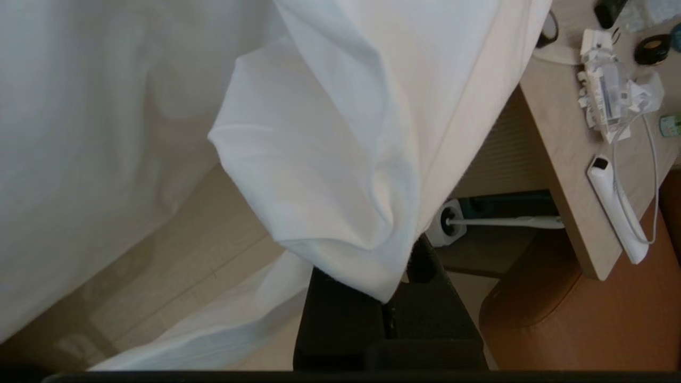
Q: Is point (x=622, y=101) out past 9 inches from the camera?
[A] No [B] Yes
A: B
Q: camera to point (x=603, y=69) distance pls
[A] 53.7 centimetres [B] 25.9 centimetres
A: A
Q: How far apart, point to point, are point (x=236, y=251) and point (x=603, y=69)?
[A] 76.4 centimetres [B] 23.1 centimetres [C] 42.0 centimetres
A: A
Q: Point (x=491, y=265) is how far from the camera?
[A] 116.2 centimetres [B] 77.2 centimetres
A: B
